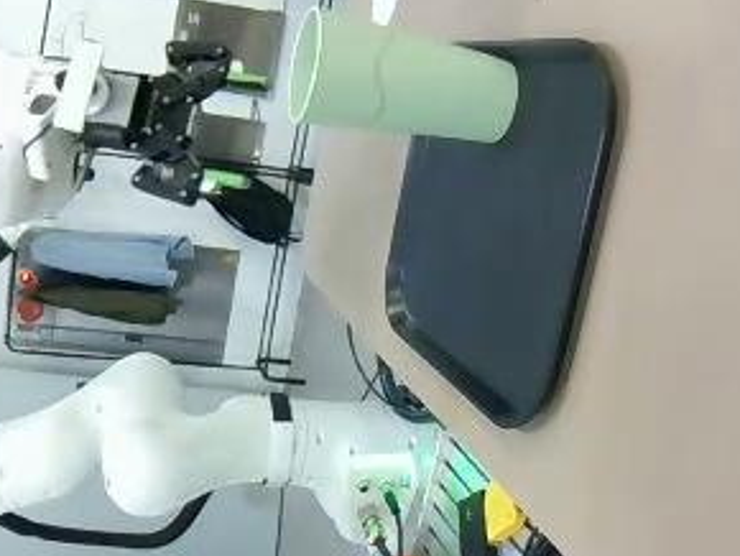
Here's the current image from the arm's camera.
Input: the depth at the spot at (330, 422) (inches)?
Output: 43.8 inches
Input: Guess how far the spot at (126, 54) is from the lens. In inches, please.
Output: 166.1 inches
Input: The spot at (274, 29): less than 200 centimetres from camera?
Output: Nope
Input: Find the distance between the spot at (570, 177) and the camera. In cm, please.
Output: 59.4 centimetres
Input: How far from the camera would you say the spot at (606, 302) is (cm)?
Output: 54.1 centimetres
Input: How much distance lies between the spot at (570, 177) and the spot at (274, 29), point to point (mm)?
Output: 4005 millimetres
